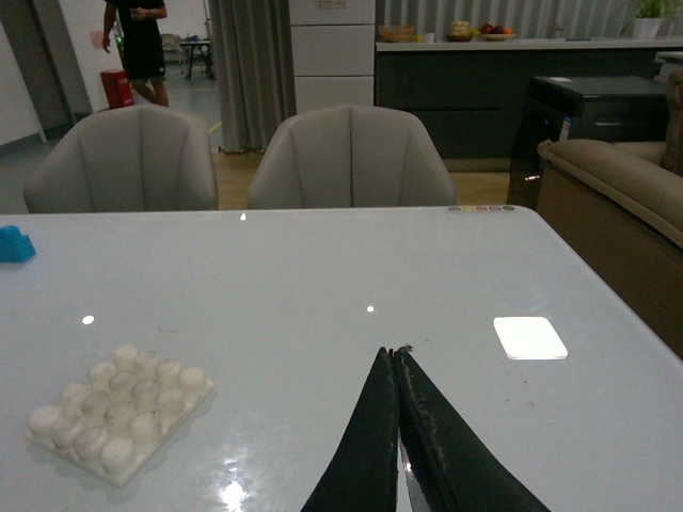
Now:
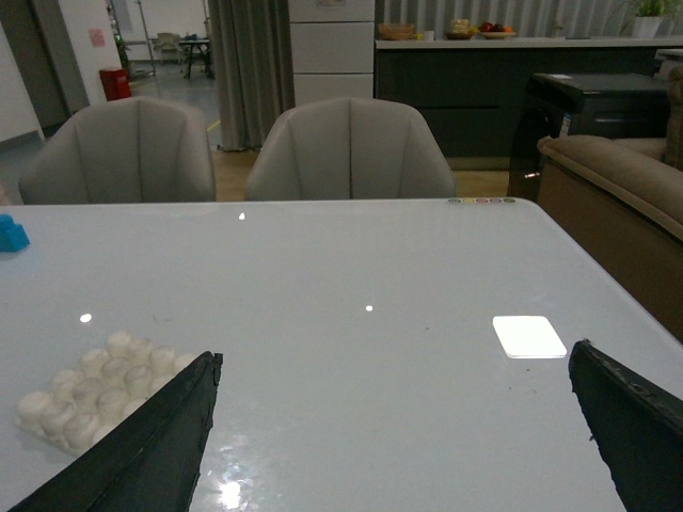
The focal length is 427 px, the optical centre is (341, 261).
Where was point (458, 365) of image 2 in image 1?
[457, 377]
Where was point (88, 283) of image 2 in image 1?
[93, 293]
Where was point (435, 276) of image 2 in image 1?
[435, 286]
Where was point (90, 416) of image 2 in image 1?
[99, 430]
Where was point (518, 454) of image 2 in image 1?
[514, 467]
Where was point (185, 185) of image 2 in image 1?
[187, 193]
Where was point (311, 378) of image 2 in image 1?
[313, 390]
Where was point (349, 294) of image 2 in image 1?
[350, 305]
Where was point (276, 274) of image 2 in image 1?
[279, 284]
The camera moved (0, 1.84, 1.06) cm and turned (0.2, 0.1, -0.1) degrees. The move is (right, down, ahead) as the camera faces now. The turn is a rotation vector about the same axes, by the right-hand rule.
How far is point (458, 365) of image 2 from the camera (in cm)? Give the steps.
Same point in image 1: (457, 377)
Lens distortion: small
With the camera's turn undone = (457, 377) rotated by (-0.2, -0.1, 0.1) degrees = (456, 379)
Shift in y = 379 - 365 = 14 px
Pixels from centre = 379 - 261 = 118 px
Depth = (focal length * move down - pixels from centre * move ahead) / shift = (427 * 1.84 - 118 * 1.06) / 14 = (785.68 - 125.08) / 14 = 660.6 / 14 = 47.2 cm
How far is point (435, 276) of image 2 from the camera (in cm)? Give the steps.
Same point in image 1: (435, 286)
Lens distortion: small
With the camera's turn undone = (435, 286) rotated by (-0.2, -0.1, 0.1) degrees = (434, 288)
Shift in y = 288 - 276 = 12 px
Pixels from centre = 288 - 261 = 27 px
Depth = (focal length * move down - pixels from centre * move ahead) / shift = (427 * 1.84 - 27 * 1.06) / 12 = (785.68 - 28.62) / 12 = 757.06 / 12 = 63.1 cm
